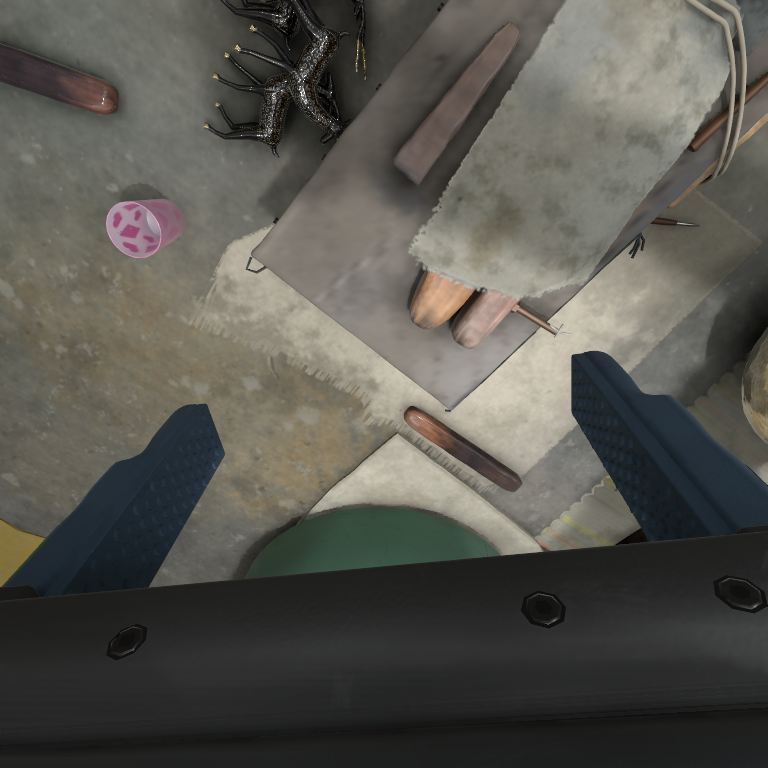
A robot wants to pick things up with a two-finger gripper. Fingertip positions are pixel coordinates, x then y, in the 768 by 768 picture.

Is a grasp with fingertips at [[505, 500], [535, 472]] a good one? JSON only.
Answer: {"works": false, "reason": "slips"}

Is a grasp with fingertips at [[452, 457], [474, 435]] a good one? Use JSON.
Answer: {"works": true}

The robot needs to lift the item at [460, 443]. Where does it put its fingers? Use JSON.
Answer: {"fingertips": [[447, 460], [477, 431]]}

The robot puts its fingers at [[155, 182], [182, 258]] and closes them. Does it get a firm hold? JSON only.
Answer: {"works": true}

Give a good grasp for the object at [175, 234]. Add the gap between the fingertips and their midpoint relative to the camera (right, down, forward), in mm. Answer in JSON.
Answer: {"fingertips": [[142, 183], [183, 257]], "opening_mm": 89, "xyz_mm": [-260, -192, 578]}

